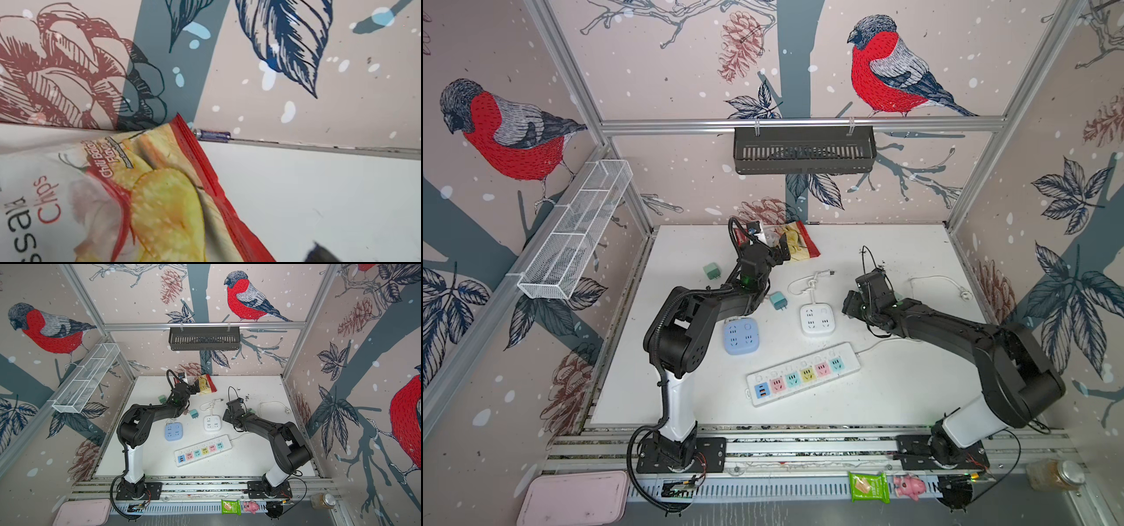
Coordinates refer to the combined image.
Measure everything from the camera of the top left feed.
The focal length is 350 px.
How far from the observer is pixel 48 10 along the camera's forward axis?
27.1 centimetres

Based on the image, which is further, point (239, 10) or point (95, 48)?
point (239, 10)

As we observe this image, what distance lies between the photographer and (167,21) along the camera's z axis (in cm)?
31.7

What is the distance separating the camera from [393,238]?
0.394 meters

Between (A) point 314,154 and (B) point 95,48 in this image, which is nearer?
(B) point 95,48

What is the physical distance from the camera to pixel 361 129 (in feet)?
1.639

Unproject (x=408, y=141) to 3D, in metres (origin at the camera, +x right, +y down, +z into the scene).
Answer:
(0.252, 0.005, 0.544)

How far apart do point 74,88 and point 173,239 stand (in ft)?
0.582

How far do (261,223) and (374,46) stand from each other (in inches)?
8.71

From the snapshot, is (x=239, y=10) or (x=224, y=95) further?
(x=224, y=95)

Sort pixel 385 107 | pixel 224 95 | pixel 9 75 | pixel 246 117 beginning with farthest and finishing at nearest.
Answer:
pixel 385 107
pixel 246 117
pixel 224 95
pixel 9 75

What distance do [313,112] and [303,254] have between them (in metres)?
0.171

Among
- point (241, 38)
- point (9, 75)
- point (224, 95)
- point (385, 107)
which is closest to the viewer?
point (9, 75)

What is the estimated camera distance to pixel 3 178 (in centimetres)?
21.1

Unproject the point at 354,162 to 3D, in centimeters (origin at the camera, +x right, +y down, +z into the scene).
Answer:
(15.5, 2.7, 45.5)

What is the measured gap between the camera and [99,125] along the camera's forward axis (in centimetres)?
36.6

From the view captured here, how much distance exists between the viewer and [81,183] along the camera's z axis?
0.739ft

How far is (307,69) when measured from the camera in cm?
41.0

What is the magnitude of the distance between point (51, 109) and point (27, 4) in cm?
11.0

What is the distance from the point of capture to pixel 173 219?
0.247m

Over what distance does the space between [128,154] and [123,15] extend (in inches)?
4.73

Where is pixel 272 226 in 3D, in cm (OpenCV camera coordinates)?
(4.9, 7.5, 34.6)
